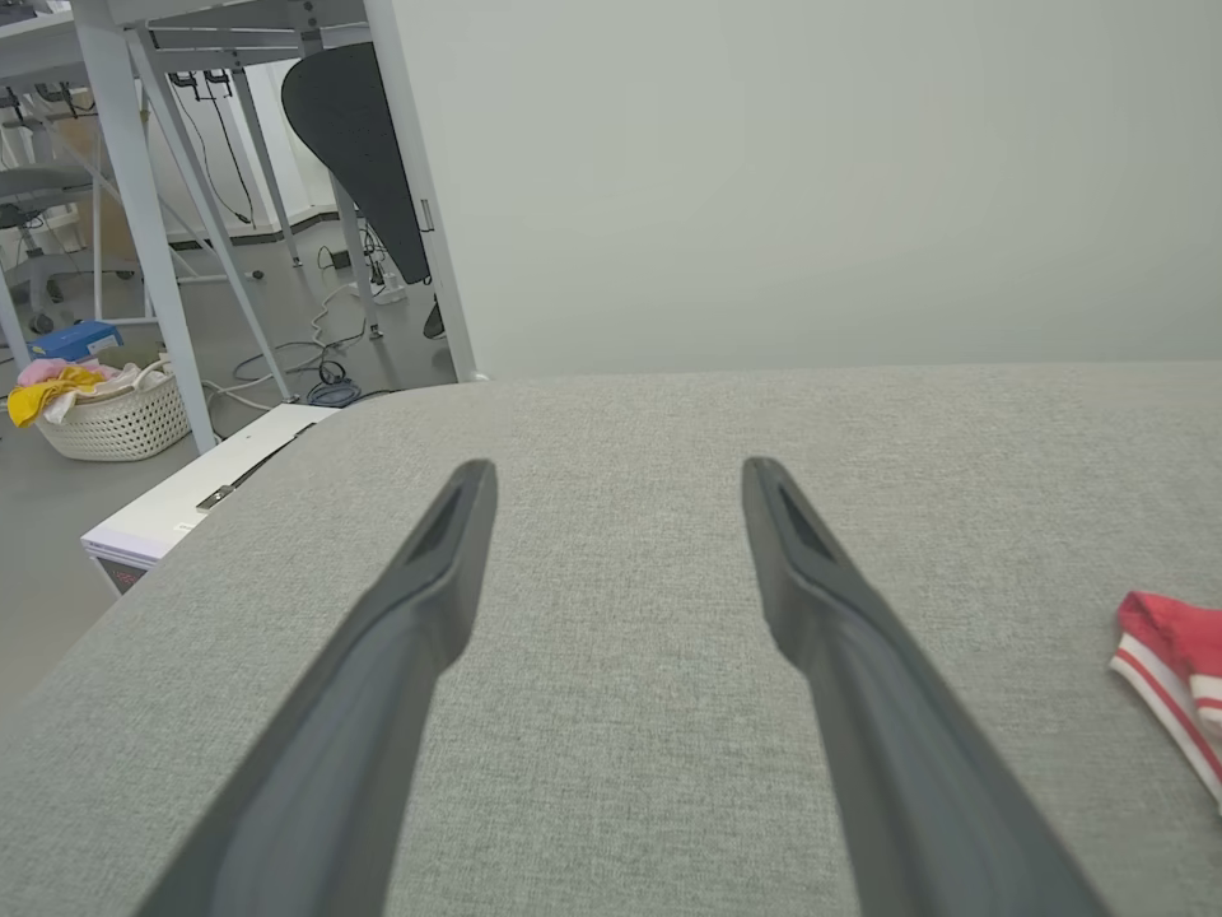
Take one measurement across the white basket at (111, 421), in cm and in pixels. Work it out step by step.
Physical size: about 13.0 cm
Edges: (104, 400), (124, 460)
Size in pixels = sqrt((124 - 104)^2 + (460 - 400)^2) = 63 px
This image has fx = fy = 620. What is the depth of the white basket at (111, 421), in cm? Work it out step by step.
Distance = focal length * physical size / size in pixels = 620 * 13.0 / 63 = 127.9 cm
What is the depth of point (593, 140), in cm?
61.7
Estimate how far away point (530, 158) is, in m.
0.640
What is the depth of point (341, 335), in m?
1.746
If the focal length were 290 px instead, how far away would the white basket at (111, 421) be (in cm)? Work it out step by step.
Distance = focal length * physical size / size in pixels = 290 * 13.0 / 63 = 59.8 cm
